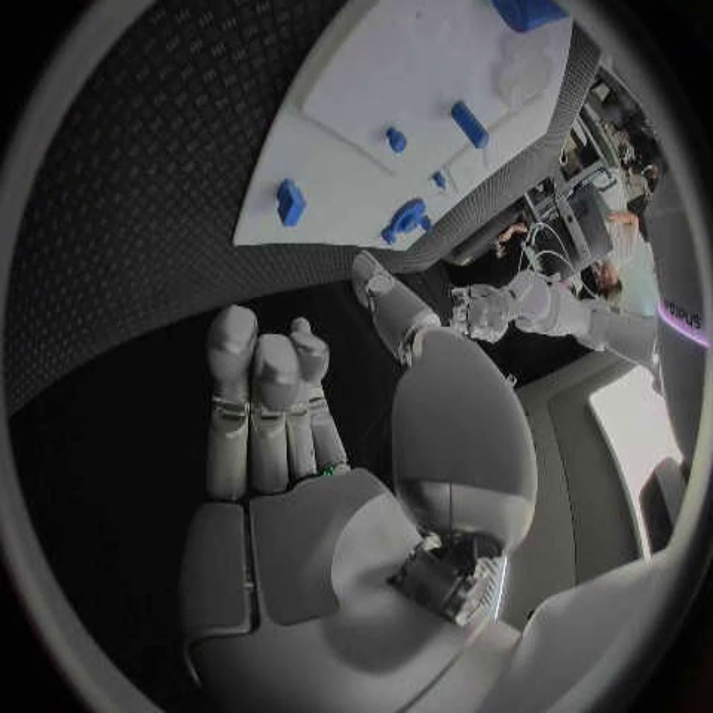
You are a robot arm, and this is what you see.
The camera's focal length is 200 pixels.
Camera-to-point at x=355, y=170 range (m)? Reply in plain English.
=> The distance between the lens and the point at x=355, y=170 is 0.153 m.
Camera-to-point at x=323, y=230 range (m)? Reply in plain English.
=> The distance between the lens and the point at x=323, y=230 is 0.217 m.
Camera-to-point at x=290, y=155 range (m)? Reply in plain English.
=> The distance between the lens and the point at x=290, y=155 is 0.109 m.
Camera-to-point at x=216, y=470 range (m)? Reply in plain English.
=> The distance between the lens and the point at x=216, y=470 is 0.068 m.
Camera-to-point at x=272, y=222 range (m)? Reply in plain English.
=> The distance between the lens and the point at x=272, y=222 is 0.159 m.
